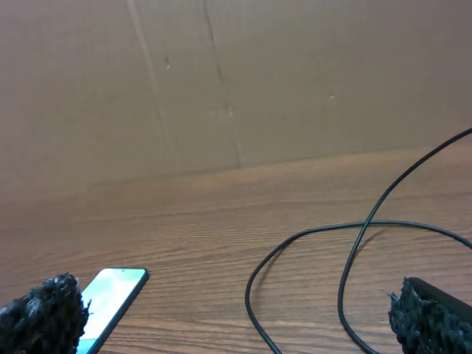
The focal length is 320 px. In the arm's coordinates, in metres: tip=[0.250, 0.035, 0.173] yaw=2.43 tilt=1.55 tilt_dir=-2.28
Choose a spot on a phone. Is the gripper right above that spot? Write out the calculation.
Phone: at (109, 293)
Spot straight below the gripper: below the picture
Gap right in the picture ≈ -0.212 m
Gap up in the picture ≈ 0.215 m
Picture right, in the arm's axes = (cos(yaw), sin(yaw)) = (cos(2.43), sin(2.43)) = (-0.757, 0.653)
Picture up, in the arm's axes = (-sin(yaw), cos(yaw)) = (-0.653, -0.757)
Move = gap right × picture right + gap up × picture up = -0.212 × (-0.757, 0.653) + 0.215 × (-0.653, -0.757) = (0.020, -0.301) m
New position = tip + move = (0.250, 0.035) + (0.020, -0.301) = (0.270, -0.266) m
Length of the move = √(0.020² + (-0.301)²) = 0.302 m
Lined up (within 0.02 m)? 0.302 ≥ 0.02, so no
